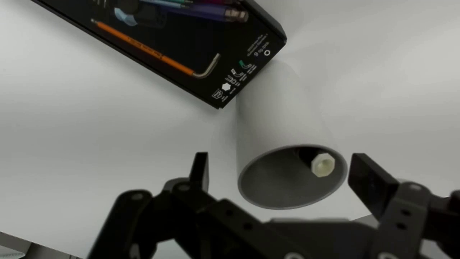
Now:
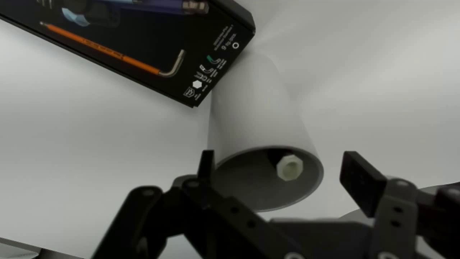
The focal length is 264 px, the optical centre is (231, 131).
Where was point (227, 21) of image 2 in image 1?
[262, 30]
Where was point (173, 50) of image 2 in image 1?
[209, 53]
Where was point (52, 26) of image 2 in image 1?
[102, 24]
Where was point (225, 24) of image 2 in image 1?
[261, 32]
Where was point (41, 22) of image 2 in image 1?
[92, 19]
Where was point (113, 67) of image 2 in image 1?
[151, 66]
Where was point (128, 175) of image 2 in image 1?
[141, 173]
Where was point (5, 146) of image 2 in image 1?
[26, 138]
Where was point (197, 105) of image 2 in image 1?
[222, 106]
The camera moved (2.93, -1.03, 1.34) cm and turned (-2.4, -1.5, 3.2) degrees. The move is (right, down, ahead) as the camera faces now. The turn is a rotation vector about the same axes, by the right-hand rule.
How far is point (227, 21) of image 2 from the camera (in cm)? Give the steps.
Match in image 1: (262, 30)
Lens distortion: small
Corrected for the turn = (262, 30) rotated by (2.4, 1.5, -3.2) degrees = (264, 15)
Disparity in x = 264 − 227 = 37 px
Pixels from centre = 264 − 231 = 33 px
Depth = (focal length × move right − pixels from centre × move ahead) / disparity = (264 × 2.93 − 33 × 1.34) / 37 = (773.52 − 44.22) / 37 = 729.3 / 37 = 19.7 cm
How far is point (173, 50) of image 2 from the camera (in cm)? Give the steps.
Match in image 1: (209, 53)
Lens distortion: small
Corrected for the turn = (209, 53) rotated by (2.4, 1.5, -3.2) degrees = (211, 42)
Disparity in x = 211 − 173 = 38 px
Pixels from centre = 211 − 231 = -20 px
Depth = (focal length × move right − pixels from centre × move ahead) / disparity = (264 × 2.93 − (-20) × 1.34) / 38 = (773.52 − (-26.8)) / 38 = 800.32 / 38 = 21.1 cm
